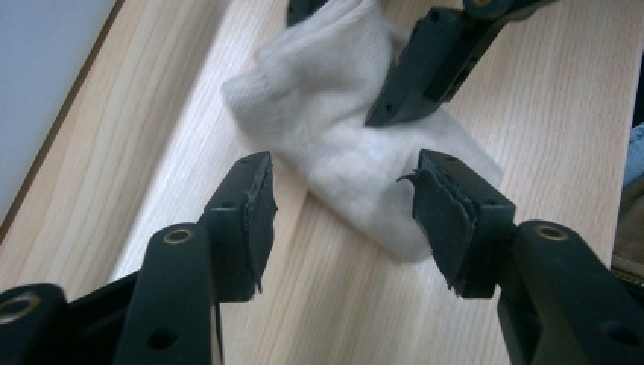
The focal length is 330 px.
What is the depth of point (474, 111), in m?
0.134
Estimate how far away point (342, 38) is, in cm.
9.1
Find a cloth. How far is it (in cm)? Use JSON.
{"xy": [298, 102], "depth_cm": 10.2}
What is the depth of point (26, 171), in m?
0.123
